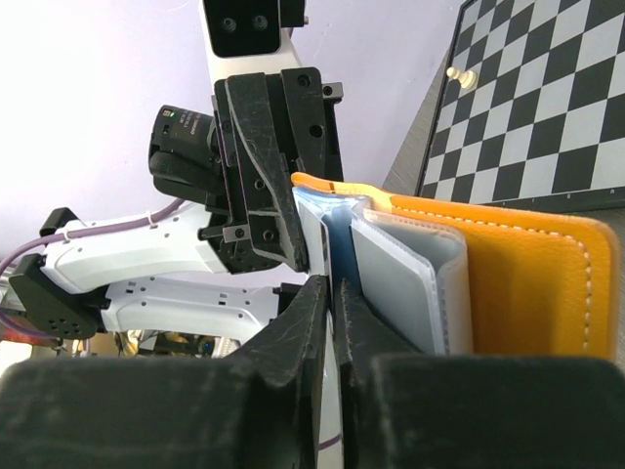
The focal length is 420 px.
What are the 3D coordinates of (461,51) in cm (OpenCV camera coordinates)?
(19.3, -23.8, 53.4)

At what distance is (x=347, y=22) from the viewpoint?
0.652 metres

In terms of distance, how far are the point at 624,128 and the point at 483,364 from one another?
0.328m

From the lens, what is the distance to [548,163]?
0.335 meters

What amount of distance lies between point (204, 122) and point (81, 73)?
462 millimetres

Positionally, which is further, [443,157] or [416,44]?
[416,44]

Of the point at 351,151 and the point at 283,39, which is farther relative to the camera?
the point at 351,151

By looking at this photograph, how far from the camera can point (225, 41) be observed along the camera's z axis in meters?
0.249

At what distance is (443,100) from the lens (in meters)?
0.544

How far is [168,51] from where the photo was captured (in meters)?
0.651

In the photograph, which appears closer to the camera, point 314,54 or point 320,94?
point 320,94

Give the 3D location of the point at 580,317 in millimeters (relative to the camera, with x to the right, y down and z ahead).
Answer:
(48, 15, 73)

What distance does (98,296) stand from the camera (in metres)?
0.472

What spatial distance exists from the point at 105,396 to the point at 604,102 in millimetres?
370

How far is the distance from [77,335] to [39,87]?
41.0 cm

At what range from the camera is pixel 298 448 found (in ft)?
0.204

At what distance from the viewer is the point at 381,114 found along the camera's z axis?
0.723 m

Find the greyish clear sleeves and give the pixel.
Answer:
[406, 283]
